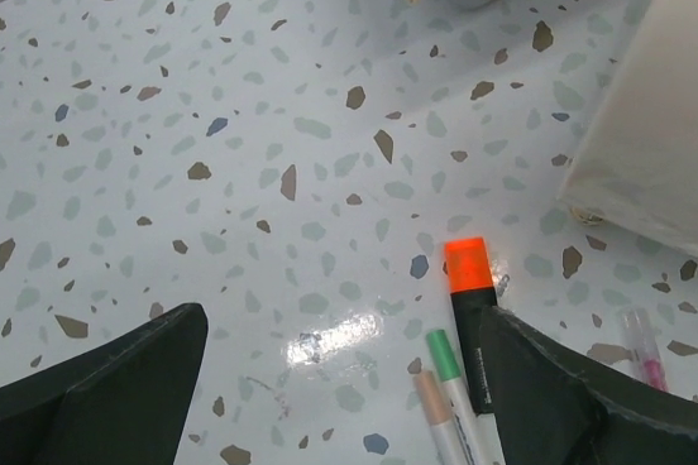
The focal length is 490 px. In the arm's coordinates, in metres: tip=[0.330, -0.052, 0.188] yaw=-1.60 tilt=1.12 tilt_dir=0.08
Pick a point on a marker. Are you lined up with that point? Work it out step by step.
Marker: pixel (468, 292)
Where the gripper would land, going straight down: (410, 343)
Gap right in the picture ≈ 0.038 m
Gap up in the picture ≈ 0.029 m
Picture right, in the arm's axes = (cos(yaw), sin(yaw)) = (cos(-1.60), sin(-1.60)) = (-0.029, -1.000)
Picture up, in the arm's axes = (-sin(yaw), cos(yaw)) = (1.000, -0.029)
Move = gap right × picture right + gap up × picture up = 0.038 × (-0.029, -1.000) + 0.029 × (1.000, -0.029) = (0.028, -0.039) m
New position = tip + move = (0.330, -0.052) + (0.028, -0.039) = (0.358, -0.091) m
Distance to move = √(0.028² + (-0.039)²) = 0.048 m
Lined up (within 0.02 m)? 0.048 ≥ 0.02, so no
